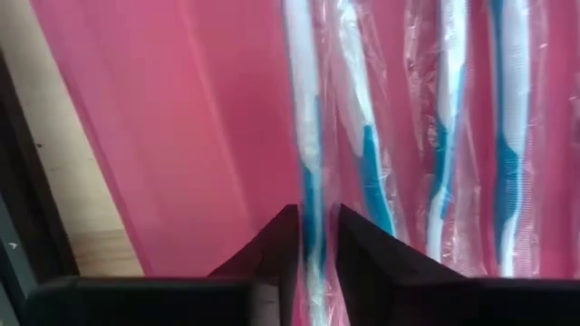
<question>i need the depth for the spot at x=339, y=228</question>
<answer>8.9 centimeters</answer>
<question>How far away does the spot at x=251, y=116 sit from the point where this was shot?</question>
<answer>11.6 centimeters</answer>
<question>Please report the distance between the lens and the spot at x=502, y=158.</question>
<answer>11.9 centimeters</answer>
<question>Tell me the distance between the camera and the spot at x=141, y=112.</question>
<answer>11.3 centimeters</answer>
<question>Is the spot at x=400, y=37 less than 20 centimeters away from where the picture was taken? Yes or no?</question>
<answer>yes</answer>
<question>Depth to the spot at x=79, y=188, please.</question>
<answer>12.2 centimeters</answer>
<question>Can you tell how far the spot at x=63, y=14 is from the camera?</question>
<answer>10.4 centimeters</answer>
